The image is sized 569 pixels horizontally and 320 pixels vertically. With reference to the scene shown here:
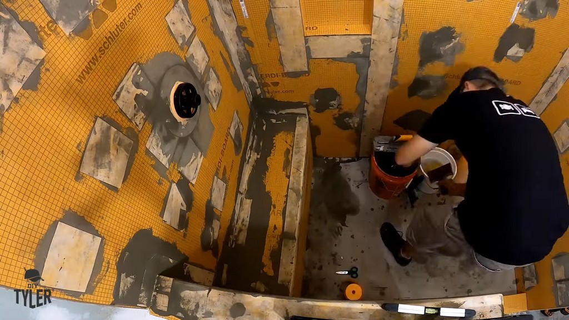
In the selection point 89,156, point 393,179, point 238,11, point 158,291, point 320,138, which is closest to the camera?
point 89,156

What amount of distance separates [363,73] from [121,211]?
1.23m

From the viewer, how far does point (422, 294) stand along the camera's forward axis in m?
1.83

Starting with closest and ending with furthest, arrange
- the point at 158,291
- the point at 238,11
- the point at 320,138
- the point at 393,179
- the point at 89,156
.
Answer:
the point at 89,156, the point at 158,291, the point at 238,11, the point at 393,179, the point at 320,138

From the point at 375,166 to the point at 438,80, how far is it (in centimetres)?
53

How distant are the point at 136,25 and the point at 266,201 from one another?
0.91 meters

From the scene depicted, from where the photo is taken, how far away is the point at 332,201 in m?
2.13

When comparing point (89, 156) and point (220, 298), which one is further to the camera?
point (220, 298)

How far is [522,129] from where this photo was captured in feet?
3.31

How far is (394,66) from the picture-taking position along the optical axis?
1534mm

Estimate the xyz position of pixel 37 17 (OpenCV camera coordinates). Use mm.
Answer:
(-462, -266, 608)

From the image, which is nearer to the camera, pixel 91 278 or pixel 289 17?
pixel 91 278

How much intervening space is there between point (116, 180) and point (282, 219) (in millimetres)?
796

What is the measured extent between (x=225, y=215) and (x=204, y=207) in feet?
0.59

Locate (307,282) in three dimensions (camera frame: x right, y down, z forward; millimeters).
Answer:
(131, 713, 1895)

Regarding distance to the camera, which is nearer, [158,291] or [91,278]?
[91,278]

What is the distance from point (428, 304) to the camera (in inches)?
35.3

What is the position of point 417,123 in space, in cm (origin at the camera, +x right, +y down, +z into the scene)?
(78, -22, 191)

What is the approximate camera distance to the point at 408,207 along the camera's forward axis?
207 cm

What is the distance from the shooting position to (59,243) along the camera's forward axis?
2.21 feet

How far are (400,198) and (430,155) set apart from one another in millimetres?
387

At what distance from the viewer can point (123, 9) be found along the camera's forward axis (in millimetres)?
814

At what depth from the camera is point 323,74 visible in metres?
1.61
